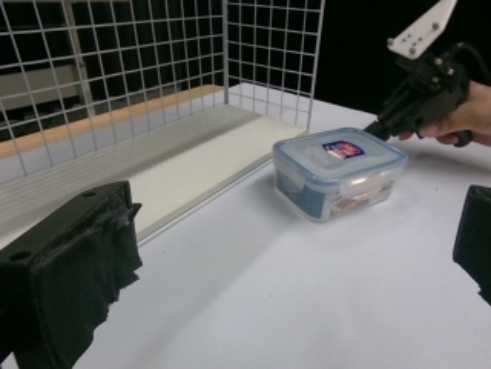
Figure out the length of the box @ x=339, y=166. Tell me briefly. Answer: It's about 13 cm long.
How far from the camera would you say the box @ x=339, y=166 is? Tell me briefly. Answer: Somewhere near 31 cm.
